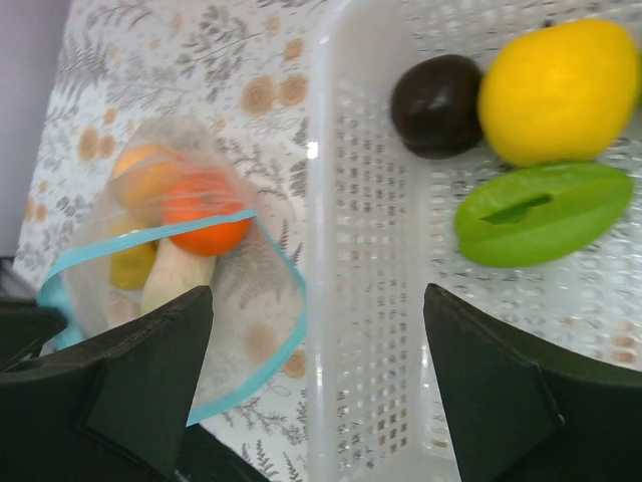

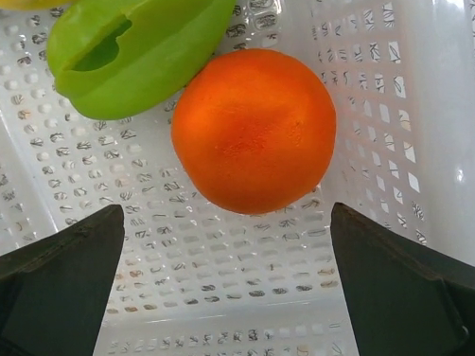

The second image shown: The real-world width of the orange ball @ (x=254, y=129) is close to 7 centimeters.
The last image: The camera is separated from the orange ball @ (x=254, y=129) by 15 centimeters.
